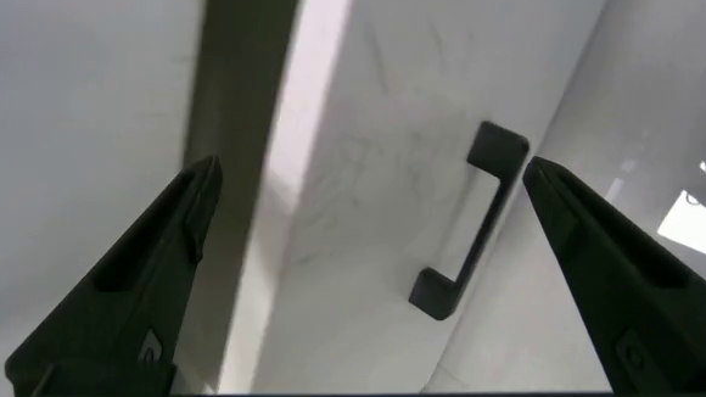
Looking through the camera, pixel (134, 83) is about 13 cm away.
The distance from the camera to pixel (140, 0) is 12 cm.
The depth at pixel (117, 56) is 12 cm.
When pixel (37, 301) and pixel (73, 24) are compared by camera distance, the farther is pixel (37, 301).
Pixel (33, 140) sits 12 cm from the camera.
